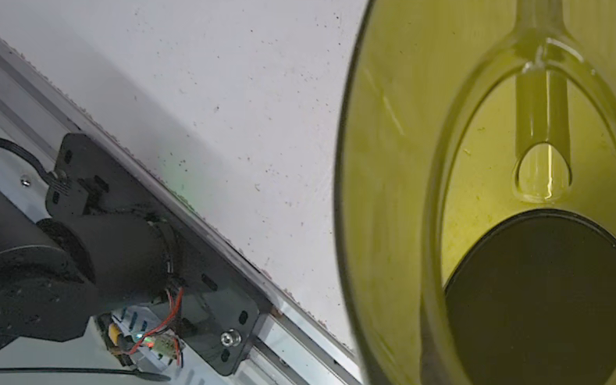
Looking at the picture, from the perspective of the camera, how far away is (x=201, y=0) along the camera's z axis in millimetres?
396

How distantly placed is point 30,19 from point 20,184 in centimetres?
11.4

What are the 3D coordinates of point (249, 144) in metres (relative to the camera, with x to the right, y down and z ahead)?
(-0.031, -0.027, 0.385)

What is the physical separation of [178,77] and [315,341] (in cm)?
18.8

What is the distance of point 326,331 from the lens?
36.4cm

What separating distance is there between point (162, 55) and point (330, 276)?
7.03 inches

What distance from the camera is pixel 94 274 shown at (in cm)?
37.4

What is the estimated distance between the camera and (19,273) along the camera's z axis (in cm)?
33.1

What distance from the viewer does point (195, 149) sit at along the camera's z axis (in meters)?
0.41

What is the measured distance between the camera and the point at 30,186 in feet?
1.66

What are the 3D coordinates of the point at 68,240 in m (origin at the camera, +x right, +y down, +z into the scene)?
(-0.131, 0.031, 0.384)

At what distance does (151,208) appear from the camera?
426mm

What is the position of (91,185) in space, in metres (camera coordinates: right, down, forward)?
(-0.140, 0.000, 0.457)

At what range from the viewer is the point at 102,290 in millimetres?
377

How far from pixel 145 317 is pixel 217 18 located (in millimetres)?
198

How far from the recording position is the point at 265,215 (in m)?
0.38
